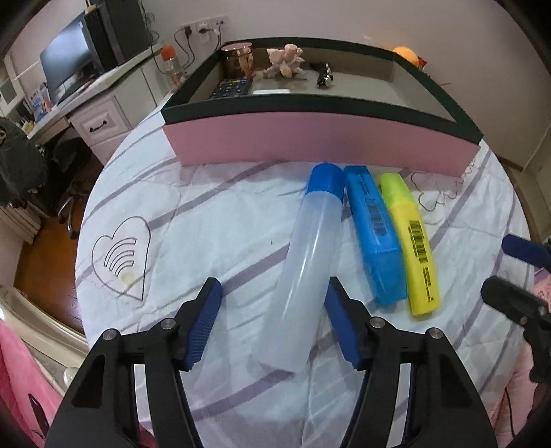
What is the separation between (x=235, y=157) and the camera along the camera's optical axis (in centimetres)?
16.4

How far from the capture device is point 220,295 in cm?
11.2

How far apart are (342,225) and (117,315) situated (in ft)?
0.545

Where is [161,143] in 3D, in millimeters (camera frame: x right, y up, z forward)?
(-113, 86, 187)

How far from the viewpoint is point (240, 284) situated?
118 millimetres

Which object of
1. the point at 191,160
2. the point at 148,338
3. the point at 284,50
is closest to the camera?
the point at 148,338

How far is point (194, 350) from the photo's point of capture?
68 mm

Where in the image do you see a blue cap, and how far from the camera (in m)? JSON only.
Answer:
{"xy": [326, 179], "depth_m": 0.130}

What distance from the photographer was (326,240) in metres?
0.110

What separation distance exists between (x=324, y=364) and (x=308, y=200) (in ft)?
0.309

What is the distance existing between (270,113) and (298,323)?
12.7 cm

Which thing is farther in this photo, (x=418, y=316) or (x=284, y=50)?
(x=284, y=50)

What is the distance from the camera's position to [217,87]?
8.53 inches

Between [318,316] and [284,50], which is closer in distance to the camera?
[318,316]

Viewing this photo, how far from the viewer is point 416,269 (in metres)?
0.105

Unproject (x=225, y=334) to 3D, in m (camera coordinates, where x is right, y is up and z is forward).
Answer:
(-0.025, -0.059, 0.104)

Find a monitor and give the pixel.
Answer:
(69, 62)

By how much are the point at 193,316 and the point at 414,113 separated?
7.28 inches

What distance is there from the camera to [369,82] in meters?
0.240

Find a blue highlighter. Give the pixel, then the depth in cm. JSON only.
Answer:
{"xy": [374, 231], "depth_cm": 11.7}

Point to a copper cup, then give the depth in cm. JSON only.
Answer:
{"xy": [239, 62], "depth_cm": 22.5}

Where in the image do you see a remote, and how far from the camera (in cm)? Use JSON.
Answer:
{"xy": [232, 86], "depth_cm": 21.0}

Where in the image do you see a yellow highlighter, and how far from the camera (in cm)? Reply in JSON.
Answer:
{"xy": [413, 245], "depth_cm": 11.1}
